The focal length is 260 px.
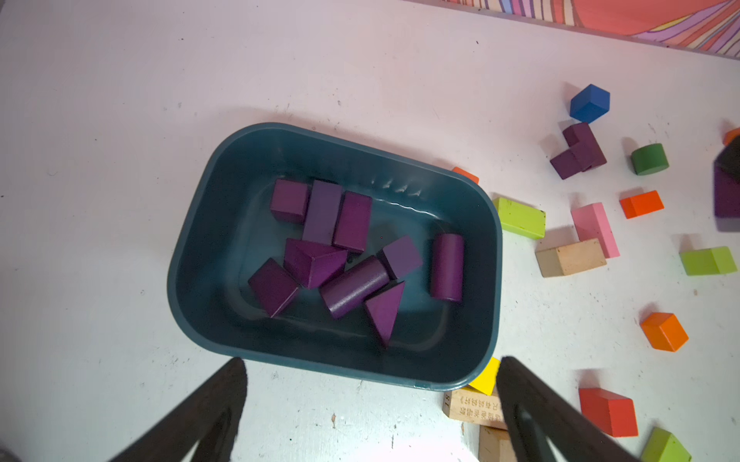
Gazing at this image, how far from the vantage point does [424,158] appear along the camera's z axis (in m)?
0.30

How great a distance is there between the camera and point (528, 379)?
0.261ft

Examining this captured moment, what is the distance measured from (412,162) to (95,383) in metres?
0.30

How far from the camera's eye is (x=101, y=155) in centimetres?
24.0

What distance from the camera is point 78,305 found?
0.693 ft

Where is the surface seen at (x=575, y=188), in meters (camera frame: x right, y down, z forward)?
(0.265, -0.046, 0.336)

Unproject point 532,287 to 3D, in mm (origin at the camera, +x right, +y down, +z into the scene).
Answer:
(182, 64, 291)

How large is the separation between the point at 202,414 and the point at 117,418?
8.50 inches

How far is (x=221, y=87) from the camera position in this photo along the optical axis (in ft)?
0.91

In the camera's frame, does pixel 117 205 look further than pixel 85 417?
Yes

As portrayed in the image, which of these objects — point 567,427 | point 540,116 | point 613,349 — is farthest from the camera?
point 540,116

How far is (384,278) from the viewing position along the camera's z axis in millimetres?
230

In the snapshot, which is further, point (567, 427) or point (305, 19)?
point (305, 19)

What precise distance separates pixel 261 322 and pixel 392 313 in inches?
4.51

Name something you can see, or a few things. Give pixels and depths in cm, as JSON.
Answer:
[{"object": "teal storage bin", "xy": [480, 320], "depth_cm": 21.9}]

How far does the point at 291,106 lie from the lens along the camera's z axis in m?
0.29

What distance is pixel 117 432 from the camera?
0.649 ft

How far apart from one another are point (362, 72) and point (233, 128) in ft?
0.53
